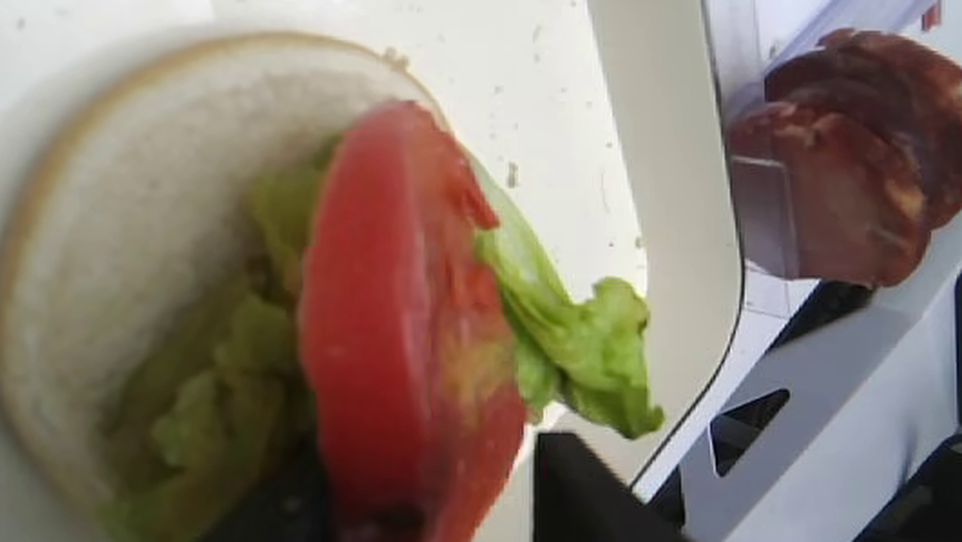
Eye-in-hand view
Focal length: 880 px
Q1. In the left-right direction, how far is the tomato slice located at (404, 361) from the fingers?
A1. 0.4 cm to the left

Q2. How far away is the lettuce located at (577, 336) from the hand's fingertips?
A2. ~5.0 cm

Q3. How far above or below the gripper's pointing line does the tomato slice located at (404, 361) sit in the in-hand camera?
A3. 2.7 cm up

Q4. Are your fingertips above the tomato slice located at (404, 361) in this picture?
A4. no

